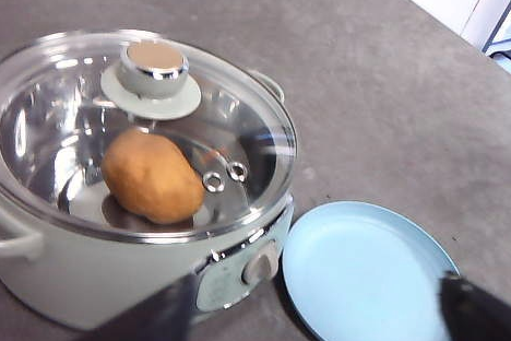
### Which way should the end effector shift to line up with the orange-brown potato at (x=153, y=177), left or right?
left

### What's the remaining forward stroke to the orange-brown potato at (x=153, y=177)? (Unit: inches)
10.0 in

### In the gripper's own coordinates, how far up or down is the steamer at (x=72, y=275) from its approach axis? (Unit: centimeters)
down 9.8 cm

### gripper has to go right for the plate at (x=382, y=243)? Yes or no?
yes

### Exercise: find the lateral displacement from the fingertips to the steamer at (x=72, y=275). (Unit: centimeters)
left 16.3 cm

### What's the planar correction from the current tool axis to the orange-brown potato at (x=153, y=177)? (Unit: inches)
left 5.1 in, down 2.2 in

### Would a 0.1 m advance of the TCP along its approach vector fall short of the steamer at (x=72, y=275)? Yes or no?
yes

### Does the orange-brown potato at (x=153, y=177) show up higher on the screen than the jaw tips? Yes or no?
yes

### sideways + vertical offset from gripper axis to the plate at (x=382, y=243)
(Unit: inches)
right 2.8 in, down 7.0 in

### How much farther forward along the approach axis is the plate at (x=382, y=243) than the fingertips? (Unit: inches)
15.0 in

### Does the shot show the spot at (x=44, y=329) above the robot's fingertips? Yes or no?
no

